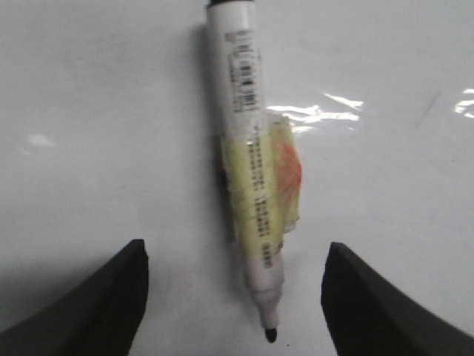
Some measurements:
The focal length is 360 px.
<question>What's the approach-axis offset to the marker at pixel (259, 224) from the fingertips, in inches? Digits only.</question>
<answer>0.6</answer>
